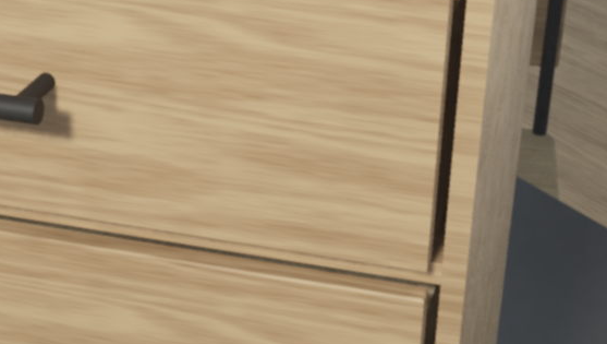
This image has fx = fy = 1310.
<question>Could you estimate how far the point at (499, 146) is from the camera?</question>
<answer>64.7 centimeters</answer>
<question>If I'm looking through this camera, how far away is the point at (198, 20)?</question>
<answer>52.9 centimeters</answer>
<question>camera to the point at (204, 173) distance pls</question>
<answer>56.0 centimeters</answer>
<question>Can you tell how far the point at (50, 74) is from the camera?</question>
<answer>55.7 centimeters</answer>
